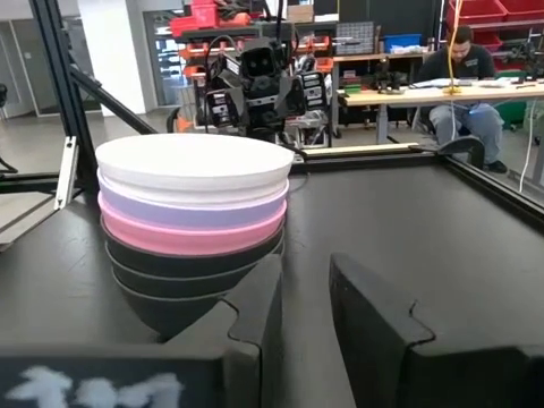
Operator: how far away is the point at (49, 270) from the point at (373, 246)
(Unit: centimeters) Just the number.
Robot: 39.6
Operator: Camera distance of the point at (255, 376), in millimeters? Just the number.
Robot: 53
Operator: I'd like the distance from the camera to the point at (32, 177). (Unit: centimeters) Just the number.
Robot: 76.1
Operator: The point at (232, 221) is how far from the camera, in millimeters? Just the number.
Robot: 246
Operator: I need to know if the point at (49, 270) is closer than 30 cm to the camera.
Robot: no
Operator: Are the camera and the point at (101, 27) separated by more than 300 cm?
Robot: yes
